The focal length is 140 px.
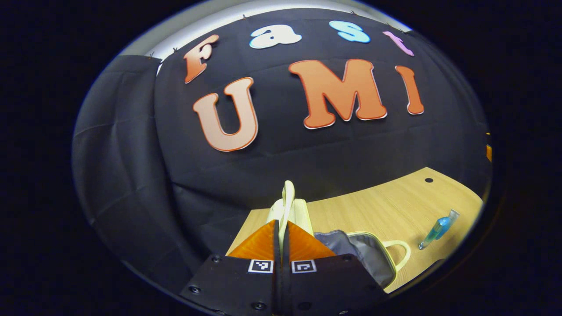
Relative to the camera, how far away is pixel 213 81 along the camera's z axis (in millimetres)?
410

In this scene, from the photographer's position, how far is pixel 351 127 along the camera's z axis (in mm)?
438

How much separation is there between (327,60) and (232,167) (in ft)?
1.93

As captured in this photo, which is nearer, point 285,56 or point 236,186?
point 285,56

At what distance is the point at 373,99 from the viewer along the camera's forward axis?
391 millimetres

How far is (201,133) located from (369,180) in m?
0.71

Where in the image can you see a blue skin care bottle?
(439, 230)

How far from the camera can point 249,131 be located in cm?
46.2

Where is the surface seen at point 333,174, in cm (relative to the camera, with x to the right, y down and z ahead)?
(19.8, 6.1, 50.4)

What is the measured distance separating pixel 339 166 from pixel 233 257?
49.4 cm

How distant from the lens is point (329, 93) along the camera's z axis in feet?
1.32

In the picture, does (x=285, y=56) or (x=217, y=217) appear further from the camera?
(x=217, y=217)

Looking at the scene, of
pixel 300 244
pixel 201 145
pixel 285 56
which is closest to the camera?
pixel 300 244

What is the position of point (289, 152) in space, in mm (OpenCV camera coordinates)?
(30, -35, 492)

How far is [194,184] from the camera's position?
1.762ft

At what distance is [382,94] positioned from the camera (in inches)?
14.79

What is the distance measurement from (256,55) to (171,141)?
0.54 meters

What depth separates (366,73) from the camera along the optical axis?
1.157 ft
